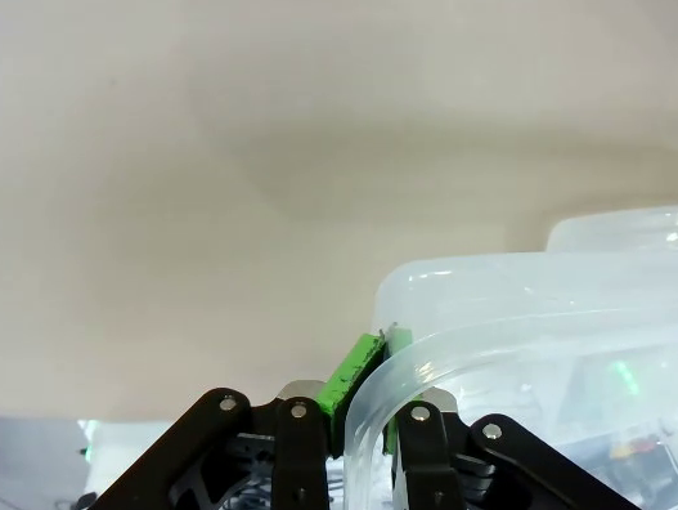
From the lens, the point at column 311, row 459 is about 3.6 inches away.
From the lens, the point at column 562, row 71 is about 12.1 inches away.
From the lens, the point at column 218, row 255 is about 14.3 inches away.
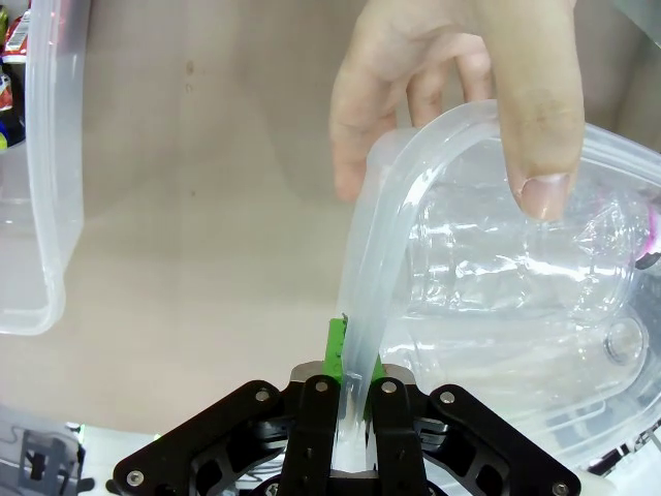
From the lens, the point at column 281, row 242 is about 11.7 inches away.
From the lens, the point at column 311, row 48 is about 8.9 inches away.
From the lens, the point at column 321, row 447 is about 3.2 inches away.
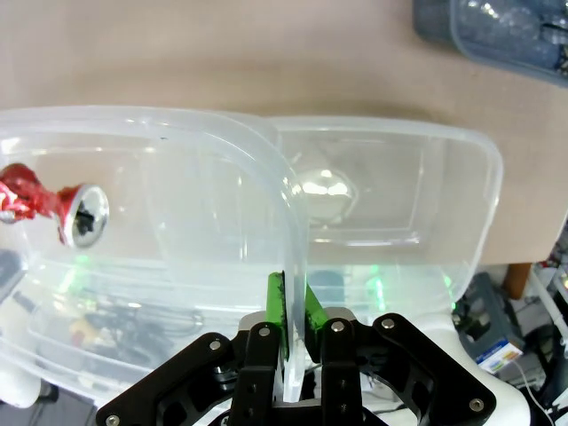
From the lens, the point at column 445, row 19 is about 10.0 inches away.
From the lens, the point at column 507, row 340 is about 47.0 inches away.
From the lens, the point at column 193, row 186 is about 12.9 inches away.
